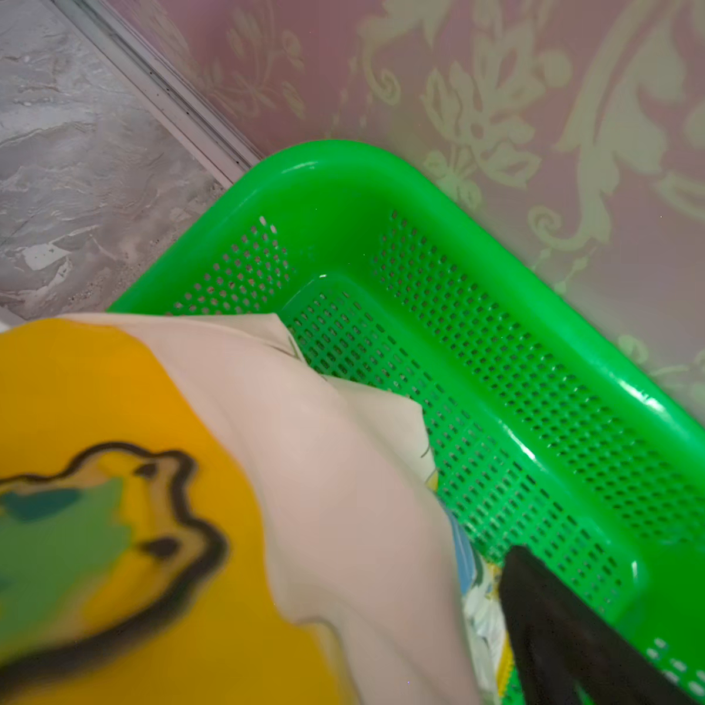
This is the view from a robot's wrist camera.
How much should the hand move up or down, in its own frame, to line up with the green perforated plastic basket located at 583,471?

Down by 9.3 cm.

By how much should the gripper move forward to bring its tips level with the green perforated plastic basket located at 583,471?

13.3 cm.

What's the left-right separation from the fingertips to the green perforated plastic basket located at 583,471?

Right by 16.8 cm.

